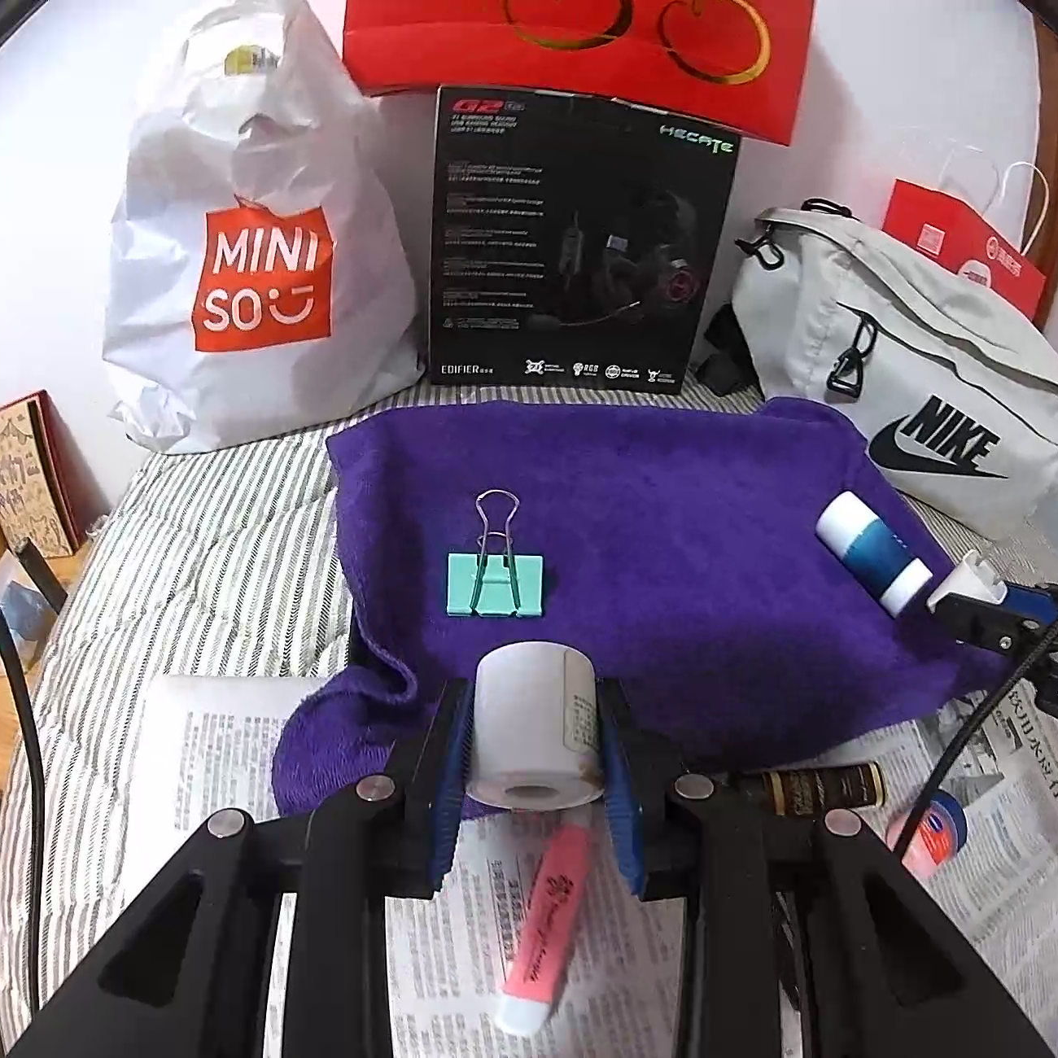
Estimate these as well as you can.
Question: Which half of the photo, left or right, would you crop off to get rid of the part of the purple towel near column 691, row 574?
Answer: right

Question: If this photo were rotated a quarter turn clockwise, which part would the purple towel near column 691, row 574 end up in, top or bottom?
Answer: bottom

